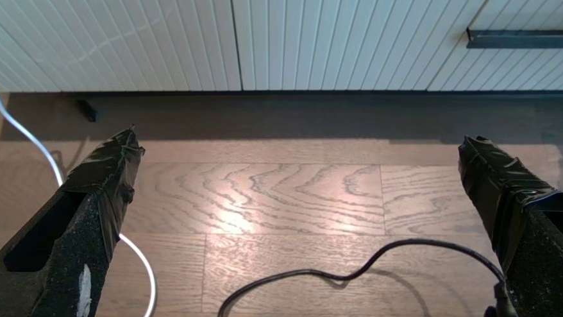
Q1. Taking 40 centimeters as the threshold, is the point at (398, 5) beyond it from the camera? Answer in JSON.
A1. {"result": true}

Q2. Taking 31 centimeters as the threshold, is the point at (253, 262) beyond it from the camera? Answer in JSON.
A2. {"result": true}

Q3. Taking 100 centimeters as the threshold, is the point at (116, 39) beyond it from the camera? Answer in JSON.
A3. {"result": false}

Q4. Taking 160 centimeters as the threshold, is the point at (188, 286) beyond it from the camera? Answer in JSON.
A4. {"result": false}

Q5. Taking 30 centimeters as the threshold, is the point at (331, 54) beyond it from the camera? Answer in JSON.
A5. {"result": true}

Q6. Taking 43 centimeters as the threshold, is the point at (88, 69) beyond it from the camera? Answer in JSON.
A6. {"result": true}

